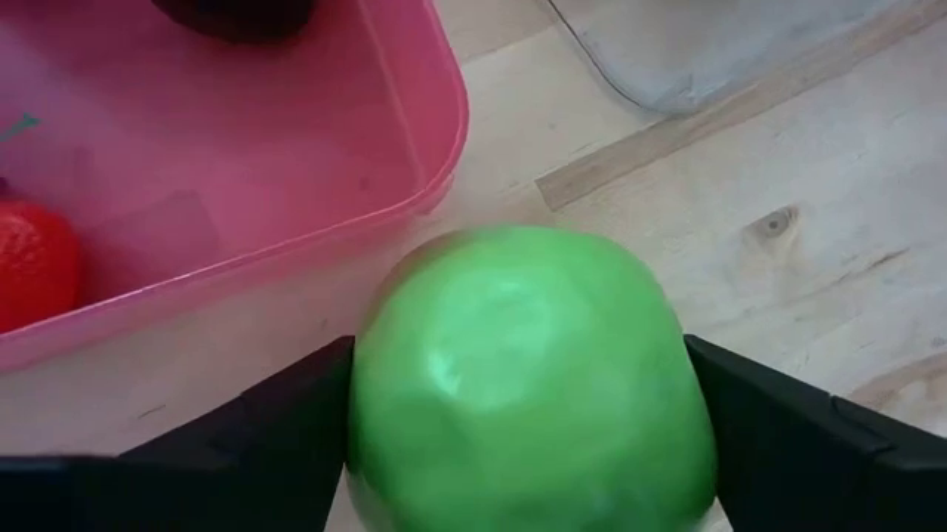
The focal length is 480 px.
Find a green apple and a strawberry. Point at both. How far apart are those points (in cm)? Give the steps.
Green apple: pixel (530, 429), depth ≈ 7.3 cm
Strawberry: pixel (37, 237), depth ≈ 12.4 cm
Offset in the image plane ≈ 12.7 cm
Depth offset = 12.4 - 7.3 = 5.1 cm
Straight-line distance = sqrt(offset in the image plane^2 + depth offset^2) = sqrt(12.7^2 + 5.1^2) = 13.7 cm
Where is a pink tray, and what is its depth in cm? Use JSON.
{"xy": [225, 157], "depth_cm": 14.6}
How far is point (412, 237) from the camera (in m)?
0.149
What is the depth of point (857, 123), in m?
0.163
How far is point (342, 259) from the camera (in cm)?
14.7
